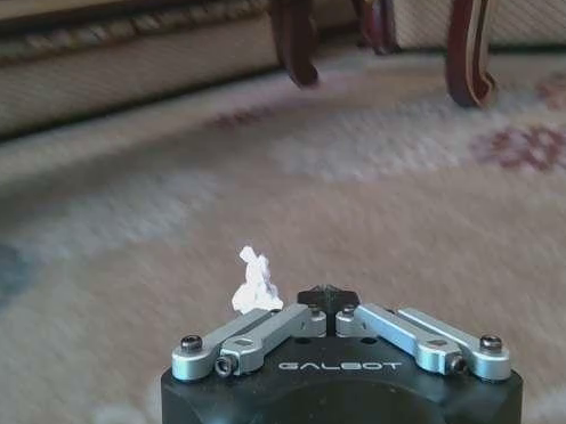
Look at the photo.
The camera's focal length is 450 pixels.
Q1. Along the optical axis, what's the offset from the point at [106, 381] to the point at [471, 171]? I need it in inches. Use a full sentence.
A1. The front-to-back separation from the point at [106, 381] back to the point at [471, 171] is 9.5 inches.

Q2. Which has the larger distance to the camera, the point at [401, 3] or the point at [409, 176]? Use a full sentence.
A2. Ranking the point at [401, 3] and the point at [409, 176] by depth, the farther comes out as the point at [401, 3].

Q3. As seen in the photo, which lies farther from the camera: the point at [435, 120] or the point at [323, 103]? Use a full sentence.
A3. Out of the point at [435, 120] and the point at [323, 103], the one further from the camera is the point at [323, 103].

